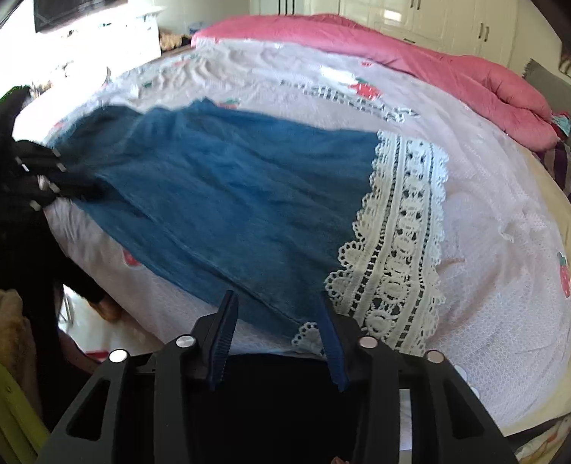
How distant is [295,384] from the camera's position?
11.4 cm

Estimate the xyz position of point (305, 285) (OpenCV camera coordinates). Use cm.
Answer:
(1.2, 3.1, 13.3)

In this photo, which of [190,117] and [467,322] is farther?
[190,117]

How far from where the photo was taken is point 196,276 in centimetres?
14.8

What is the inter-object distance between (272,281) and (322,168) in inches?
3.90

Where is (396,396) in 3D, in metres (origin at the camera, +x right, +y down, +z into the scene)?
(0.032, 0.046, 0.048)

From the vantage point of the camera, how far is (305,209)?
0.520 ft

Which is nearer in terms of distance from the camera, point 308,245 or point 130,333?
point 308,245

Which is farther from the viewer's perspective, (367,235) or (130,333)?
(130,333)

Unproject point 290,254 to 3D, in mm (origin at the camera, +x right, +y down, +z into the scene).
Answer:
(3, 14, 144)

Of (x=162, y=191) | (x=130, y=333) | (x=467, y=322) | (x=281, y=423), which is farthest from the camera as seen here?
(x=130, y=333)

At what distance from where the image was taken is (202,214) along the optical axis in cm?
16.7

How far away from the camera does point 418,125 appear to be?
28.7 centimetres

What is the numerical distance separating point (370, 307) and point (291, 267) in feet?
0.174

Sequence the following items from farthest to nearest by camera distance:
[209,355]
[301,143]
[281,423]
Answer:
[301,143] > [281,423] > [209,355]

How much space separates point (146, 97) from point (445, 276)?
583 millimetres

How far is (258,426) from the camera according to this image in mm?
98

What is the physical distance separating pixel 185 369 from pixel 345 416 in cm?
9.5

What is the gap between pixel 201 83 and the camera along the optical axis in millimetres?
390

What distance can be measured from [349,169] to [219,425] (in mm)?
203

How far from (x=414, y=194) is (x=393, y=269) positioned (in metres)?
0.065

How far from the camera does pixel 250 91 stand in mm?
348

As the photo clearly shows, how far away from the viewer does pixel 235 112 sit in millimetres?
243
